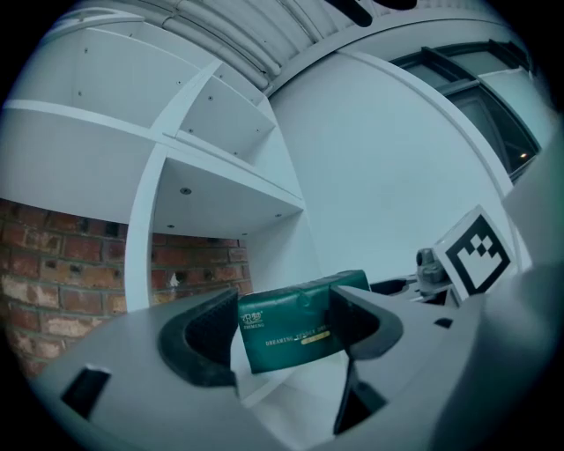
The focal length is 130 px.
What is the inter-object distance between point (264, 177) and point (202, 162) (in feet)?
0.349

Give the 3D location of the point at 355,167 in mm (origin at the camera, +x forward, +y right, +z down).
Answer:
(507, 317, -251)

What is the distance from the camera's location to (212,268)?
36.9 cm

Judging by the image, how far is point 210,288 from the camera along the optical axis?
340 millimetres

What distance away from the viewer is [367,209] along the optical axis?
46.3 centimetres

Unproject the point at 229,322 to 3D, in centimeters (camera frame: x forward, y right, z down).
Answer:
(6.8, -3.3, 6.0)

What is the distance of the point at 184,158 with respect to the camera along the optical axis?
11.0 centimetres

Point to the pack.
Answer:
(295, 321)

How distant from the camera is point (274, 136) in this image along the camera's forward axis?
1.259ft

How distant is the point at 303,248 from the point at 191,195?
222mm

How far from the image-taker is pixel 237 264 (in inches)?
17.32

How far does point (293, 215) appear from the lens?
300mm

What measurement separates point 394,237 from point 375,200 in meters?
0.155

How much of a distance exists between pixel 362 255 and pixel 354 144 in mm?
495

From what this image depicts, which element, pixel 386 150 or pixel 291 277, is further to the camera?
pixel 386 150

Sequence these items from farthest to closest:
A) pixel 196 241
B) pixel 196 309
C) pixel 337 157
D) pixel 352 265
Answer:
pixel 337 157
pixel 352 265
pixel 196 241
pixel 196 309

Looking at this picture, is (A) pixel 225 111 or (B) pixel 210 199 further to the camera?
(A) pixel 225 111

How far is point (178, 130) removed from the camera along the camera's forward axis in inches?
4.28
